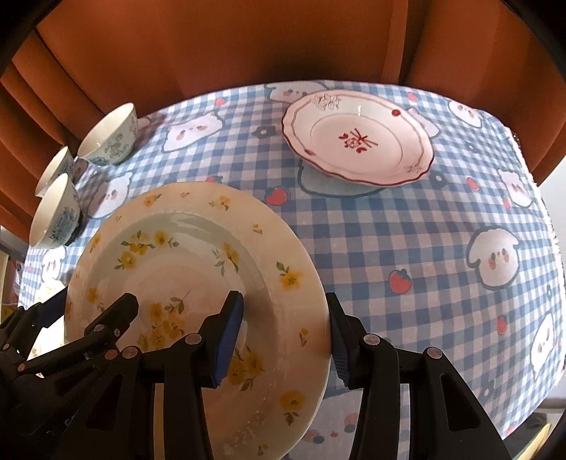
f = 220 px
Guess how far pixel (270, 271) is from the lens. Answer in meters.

0.110 m.

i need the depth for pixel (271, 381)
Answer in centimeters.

8.7 cm.

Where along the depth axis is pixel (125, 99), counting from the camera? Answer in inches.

11.1 in.

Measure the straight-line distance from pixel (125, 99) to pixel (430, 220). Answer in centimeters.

55.1 cm.

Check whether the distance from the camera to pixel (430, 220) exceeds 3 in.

Yep.

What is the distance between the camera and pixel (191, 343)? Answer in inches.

2.8 in.

